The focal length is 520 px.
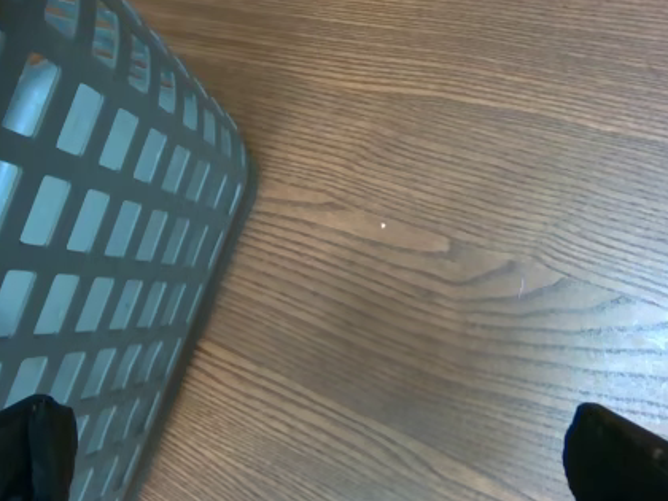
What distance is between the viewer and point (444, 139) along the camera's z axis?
337 mm

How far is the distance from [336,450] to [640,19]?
32.2 cm

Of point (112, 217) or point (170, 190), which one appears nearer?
point (112, 217)

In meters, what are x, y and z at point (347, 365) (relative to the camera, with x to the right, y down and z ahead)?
(0.008, 0.074, 0.335)

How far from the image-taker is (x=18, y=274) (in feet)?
0.600

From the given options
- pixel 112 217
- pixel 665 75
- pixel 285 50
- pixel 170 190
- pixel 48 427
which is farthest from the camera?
pixel 285 50

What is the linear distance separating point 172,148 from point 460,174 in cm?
17.9

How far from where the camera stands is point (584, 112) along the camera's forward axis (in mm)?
313

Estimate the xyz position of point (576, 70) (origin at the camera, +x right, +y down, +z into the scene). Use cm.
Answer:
(14.8, -11.0, 31.8)

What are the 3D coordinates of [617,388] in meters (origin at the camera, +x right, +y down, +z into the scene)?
(0.155, 0.076, 0.288)

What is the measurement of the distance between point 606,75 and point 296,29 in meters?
0.212

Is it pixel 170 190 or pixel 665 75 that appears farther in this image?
pixel 665 75

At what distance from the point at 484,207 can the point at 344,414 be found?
157 mm

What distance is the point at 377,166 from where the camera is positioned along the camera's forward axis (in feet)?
1.139

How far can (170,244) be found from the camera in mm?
272

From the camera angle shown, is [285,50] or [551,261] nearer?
[551,261]

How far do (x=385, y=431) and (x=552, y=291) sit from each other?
0.131 m

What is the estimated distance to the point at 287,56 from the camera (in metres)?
0.380

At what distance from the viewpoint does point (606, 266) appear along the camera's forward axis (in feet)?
0.978

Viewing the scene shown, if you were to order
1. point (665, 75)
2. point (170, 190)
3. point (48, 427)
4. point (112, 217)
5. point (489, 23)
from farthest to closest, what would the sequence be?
point (489, 23) > point (665, 75) > point (170, 190) > point (112, 217) > point (48, 427)

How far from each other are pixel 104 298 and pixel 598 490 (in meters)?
0.210

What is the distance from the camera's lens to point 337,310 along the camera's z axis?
342mm

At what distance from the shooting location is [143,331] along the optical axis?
0.276 metres
